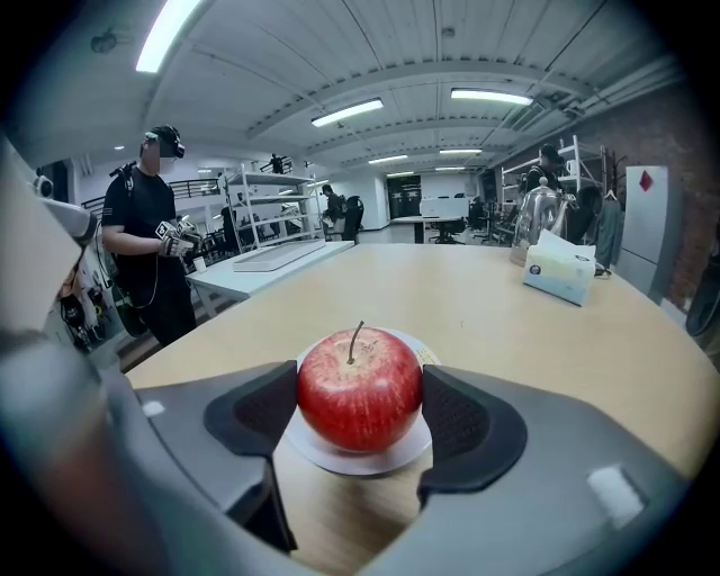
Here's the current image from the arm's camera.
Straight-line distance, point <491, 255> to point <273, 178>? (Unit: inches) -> approx 140.7 inches
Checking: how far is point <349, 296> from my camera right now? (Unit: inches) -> Looks like 12.7 inches.
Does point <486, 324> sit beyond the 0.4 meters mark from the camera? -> No
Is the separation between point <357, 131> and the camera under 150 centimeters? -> No
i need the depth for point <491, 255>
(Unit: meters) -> The depth is 0.440 meters.
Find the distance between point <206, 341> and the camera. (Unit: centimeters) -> I'd estimate 22.4 centimeters.
